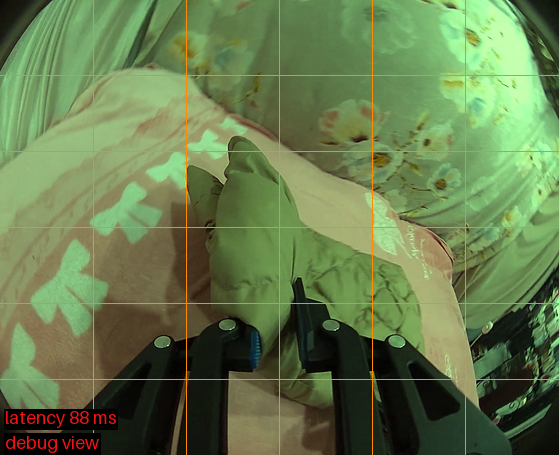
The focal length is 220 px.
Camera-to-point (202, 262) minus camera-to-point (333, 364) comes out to 0.220 meters.
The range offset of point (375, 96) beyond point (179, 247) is 0.210 meters.
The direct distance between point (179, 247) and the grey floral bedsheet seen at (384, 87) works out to 0.639 meters.
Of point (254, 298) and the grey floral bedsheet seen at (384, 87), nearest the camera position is point (254, 298).
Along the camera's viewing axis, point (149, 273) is 0.229 meters out.
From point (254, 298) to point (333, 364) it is 0.046 meters.
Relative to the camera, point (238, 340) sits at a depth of 0.076 meters.
